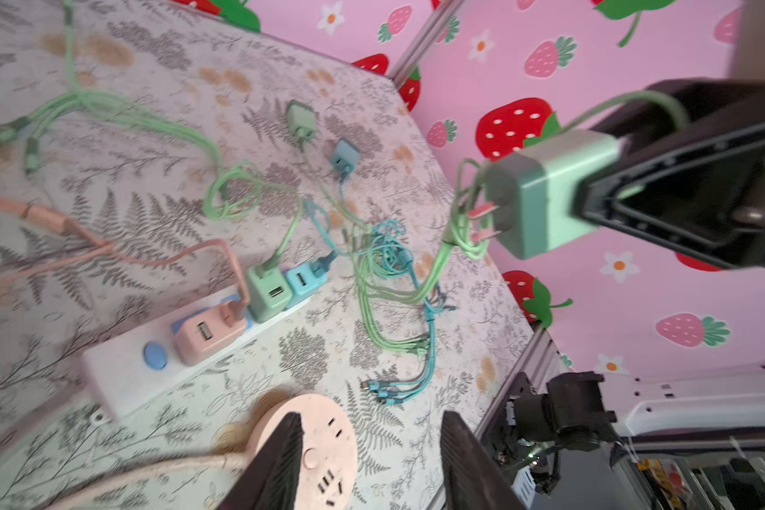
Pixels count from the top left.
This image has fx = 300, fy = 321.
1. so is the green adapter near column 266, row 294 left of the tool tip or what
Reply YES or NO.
YES.
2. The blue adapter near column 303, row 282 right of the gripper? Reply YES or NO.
NO.
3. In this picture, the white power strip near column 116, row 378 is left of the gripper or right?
Left.
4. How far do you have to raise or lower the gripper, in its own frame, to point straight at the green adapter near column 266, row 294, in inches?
Down by 2 inches.
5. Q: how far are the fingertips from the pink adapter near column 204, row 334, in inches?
About 7 inches.
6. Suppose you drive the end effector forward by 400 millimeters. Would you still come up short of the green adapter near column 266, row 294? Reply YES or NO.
NO.
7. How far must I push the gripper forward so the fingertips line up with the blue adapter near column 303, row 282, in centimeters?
About 18 centimeters.
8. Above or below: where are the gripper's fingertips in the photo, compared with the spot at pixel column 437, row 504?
Above.
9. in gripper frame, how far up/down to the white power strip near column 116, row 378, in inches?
Down by 3 inches.
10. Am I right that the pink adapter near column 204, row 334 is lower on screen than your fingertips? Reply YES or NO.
NO.
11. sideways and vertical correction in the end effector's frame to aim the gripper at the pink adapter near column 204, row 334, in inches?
Left by 5 inches and down by 2 inches.
